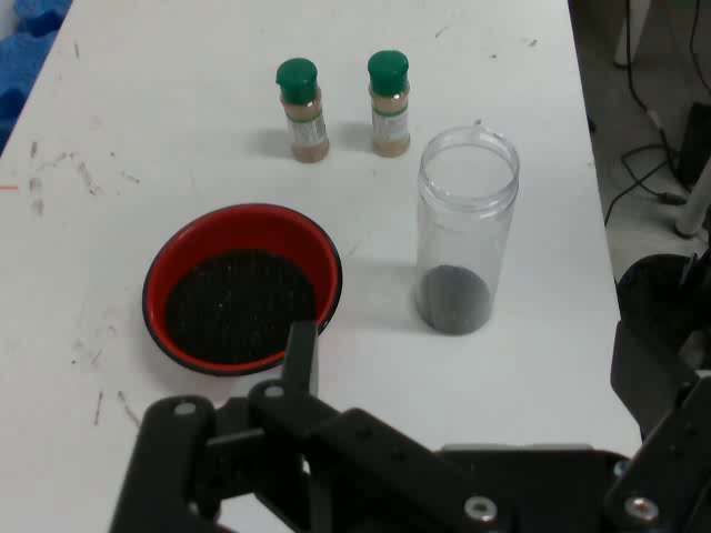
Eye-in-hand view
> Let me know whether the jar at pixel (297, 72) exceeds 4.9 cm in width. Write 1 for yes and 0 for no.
0
